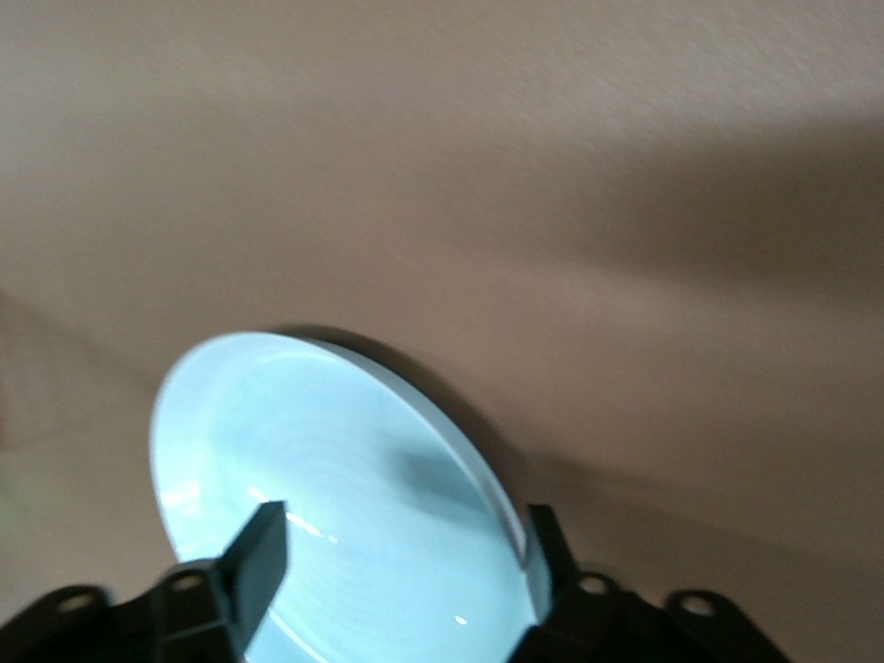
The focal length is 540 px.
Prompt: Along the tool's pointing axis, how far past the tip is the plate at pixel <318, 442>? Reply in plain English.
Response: Along the tool axis, the plate at pixel <318, 442> sits beyond the tool tip by 41 mm.

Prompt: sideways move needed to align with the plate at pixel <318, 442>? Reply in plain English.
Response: The left-right offset of the plate at pixel <318, 442> with respect to the end effector is 37 mm to the left.

